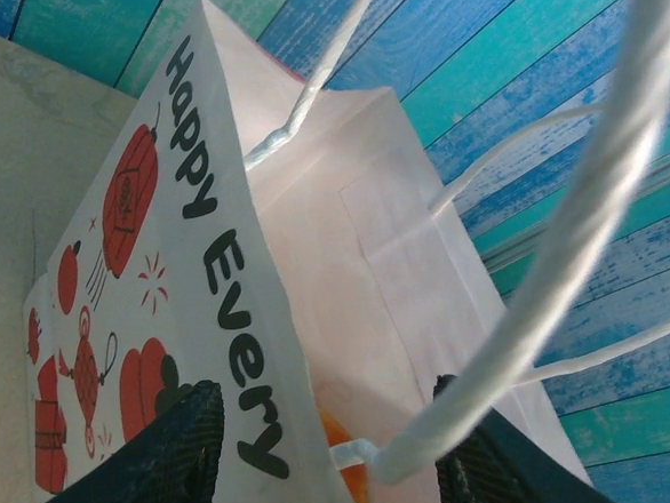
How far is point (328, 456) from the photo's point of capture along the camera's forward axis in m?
0.091

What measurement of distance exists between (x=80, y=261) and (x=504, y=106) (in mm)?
553

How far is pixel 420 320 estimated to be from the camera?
21.8 centimetres

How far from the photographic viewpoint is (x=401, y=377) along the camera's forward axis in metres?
0.221

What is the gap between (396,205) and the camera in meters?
0.222

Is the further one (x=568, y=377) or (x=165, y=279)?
(x=568, y=377)

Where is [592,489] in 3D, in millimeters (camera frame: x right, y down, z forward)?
(31, 29, 54)

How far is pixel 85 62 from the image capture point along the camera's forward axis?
43.7 centimetres

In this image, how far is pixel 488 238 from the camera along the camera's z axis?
877 mm

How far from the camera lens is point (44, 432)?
0.803ft

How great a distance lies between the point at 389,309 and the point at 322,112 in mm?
102

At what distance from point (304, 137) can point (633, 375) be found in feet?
2.419

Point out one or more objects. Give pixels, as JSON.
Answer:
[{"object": "cord handle", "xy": [552, 257]}]

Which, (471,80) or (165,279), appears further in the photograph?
(471,80)

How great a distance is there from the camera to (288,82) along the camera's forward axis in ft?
0.543

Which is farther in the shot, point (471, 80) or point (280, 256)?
point (471, 80)

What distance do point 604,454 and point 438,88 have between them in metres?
0.616

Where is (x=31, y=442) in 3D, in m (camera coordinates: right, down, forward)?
(-0.183, 0.115, 0.263)
